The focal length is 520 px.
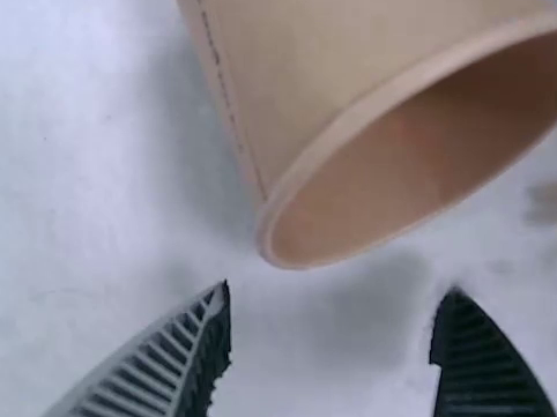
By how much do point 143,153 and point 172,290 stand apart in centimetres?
4.3

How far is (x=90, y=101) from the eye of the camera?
0.16 meters

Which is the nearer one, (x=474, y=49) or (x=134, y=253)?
(x=474, y=49)

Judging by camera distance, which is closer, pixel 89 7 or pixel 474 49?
pixel 474 49

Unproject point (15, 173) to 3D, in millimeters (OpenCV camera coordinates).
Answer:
(-83, -11, 162)

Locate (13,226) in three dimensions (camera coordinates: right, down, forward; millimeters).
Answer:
(-83, 6, 162)

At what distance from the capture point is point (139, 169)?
0.16m

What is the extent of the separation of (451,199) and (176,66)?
89 mm

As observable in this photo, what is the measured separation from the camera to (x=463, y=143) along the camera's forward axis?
0.445 ft

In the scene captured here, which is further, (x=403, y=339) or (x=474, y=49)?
(x=403, y=339)

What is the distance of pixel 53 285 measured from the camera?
0.525 feet

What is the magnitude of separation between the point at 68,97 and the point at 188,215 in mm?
53

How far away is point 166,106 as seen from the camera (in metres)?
0.16

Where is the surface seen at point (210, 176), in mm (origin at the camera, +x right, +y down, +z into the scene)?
(-20, -10, 158)

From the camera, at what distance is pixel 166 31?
0.16 meters

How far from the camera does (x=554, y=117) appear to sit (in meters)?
0.12

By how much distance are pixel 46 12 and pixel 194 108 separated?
57 millimetres

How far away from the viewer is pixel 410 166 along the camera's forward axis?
0.467ft

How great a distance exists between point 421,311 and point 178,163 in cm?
8.3

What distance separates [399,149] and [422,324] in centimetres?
5.0

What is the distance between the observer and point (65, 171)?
0.16 metres
